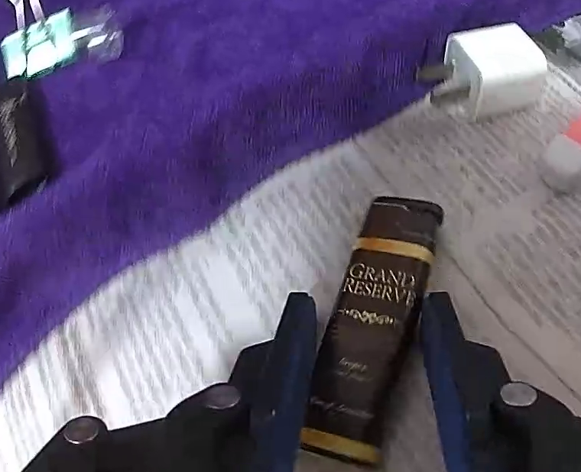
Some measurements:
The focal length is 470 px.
Estimate how far from the lens the point at (236,441) is. Measure in inches. Format: JSON Answer: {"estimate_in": 3.0}
Find the distance between the point at (236,441) and the point at (235,257). Measure in inches. Format: JSON Answer: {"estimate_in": 2.9}
From where this photo was taken, how far away is the point at (235,257) (inches)? Format: JSON Answer: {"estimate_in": 5.7}
How far off is the point at (153,425) from whoever took this picture (inches)? Format: JSON Answer: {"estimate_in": 3.2}
Judge whether the point at (537,37) lies more than 2.9 inches away from the camera. Format: JSON Answer: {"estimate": true}
Work out how far the point at (285,409) is from the camera's viewpoint. Measure in inches. Format: JSON Answer: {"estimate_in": 3.3}
What's the distance to the point at (131,253) from the camera position (inches)? Format: JSON Answer: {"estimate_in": 5.6}
Estimate the distance between the camera and the point at (382,469). Measure in inches. Format: JSON Answer: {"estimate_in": 4.1}
